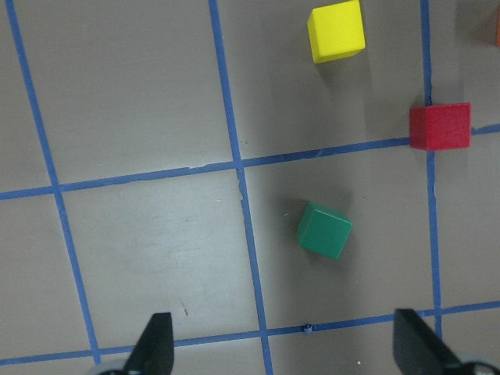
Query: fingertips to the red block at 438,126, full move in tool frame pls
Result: Right: 191mm, up: 98mm, forward: 253mm.
